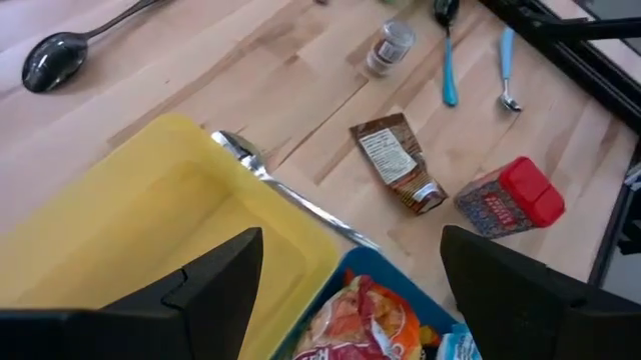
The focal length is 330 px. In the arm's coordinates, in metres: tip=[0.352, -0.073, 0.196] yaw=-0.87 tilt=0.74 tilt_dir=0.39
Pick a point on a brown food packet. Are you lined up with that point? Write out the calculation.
Brown food packet: at (398, 162)
Going straight down, the gripper lands at: (274, 278)
Gap right in the image ≈ 0.129 m
Gap up in the image ≈ 0.127 m
Image right, in the arm's axes = (cos(yaw), sin(yaw)) = (cos(-0.87), sin(-0.87)) = (0.645, -0.764)
Image up, in the arm's axes = (-sin(yaw), cos(yaw)) = (0.764, 0.645)
Move = gap right × image right + gap up × image up = 0.129 × (0.645, -0.764) + 0.127 × (0.764, 0.645) = (0.180, -0.017) m
Goal = tip + move = (0.352, -0.073) + (0.180, -0.017) = (0.532, -0.090) m
Length of the move = √(0.180² + (-0.017)²) = 0.181 m
Lined up (within 0.02 m)? 0.181 ≥ 0.02, so no
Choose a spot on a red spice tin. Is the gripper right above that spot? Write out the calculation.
Red spice tin: at (511, 198)
Going straight down, the gripper lands at: (274, 278)
Gap right in the image ≈ 0.215 m
Gap up in the image ≈ 0.073 m
Image right, in the arm's axes = (cos(yaw), sin(yaw)) = (cos(-0.87), sin(-0.87)) = (0.645, -0.764)
Image up, in the arm's axes = (-sin(yaw), cos(yaw)) = (0.764, 0.645)
Move = gap right × image right + gap up × image up = 0.215 × (0.645, -0.764) + 0.073 × (0.764, 0.645) = (0.194, -0.117) m
Goal = tip + move = (0.352, -0.073) + (0.194, -0.117) = (0.546, -0.190) m
Length of the move = √(0.194² + (-0.117)²) = 0.227 m
Lined up (within 0.02 m)? 0.227 ≥ 0.02, so no
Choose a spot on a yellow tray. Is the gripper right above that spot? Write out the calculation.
Yellow tray: at (151, 230)
Going straight down, the gripper lands at: (274, 278)
Gap right in the image ≈ -0.112 m
Gap up in the image ≈ 0.039 m
Image right, in the arm's axes = (cos(yaw), sin(yaw)) = (cos(-0.87), sin(-0.87)) = (0.645, -0.764)
Image up, in the arm's axes = (-sin(yaw), cos(yaw)) = (0.764, 0.645)
Move = gap right × image right + gap up × image up = -0.112 × (0.645, -0.764) + 0.039 × (0.764, 0.645) = (-0.042, 0.111) m
Goal = tip + move = (0.352, -0.073) + (-0.042, 0.111) = (0.310, 0.038) m
Length of the move = √((-0.042)² + 0.111²) = 0.119 m
Lined up (within 0.02 m)? 0.119 ≥ 0.02, so no
